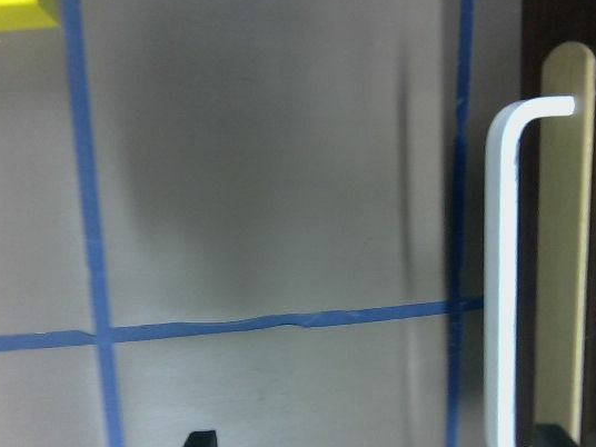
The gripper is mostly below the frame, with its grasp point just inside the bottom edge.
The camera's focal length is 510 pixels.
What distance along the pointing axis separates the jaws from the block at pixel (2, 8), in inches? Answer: 4.2 inches
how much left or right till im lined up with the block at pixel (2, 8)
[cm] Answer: left: 17.2 centimetres
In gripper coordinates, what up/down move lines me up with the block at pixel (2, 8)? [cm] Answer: up: 16.7 centimetres
